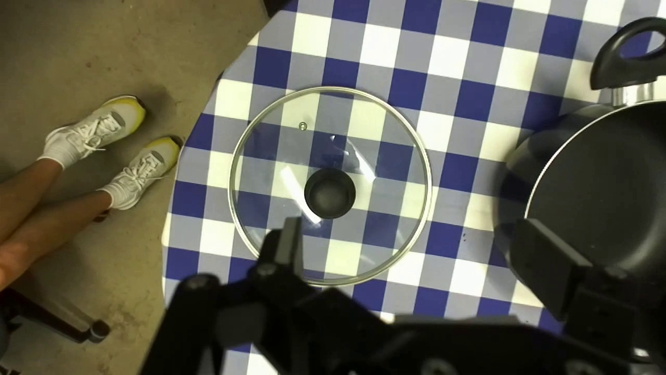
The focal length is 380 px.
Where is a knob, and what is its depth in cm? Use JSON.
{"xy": [329, 192], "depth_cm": 41.5}
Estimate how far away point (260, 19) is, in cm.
112.7
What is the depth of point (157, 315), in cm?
130.3
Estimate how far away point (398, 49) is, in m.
0.441
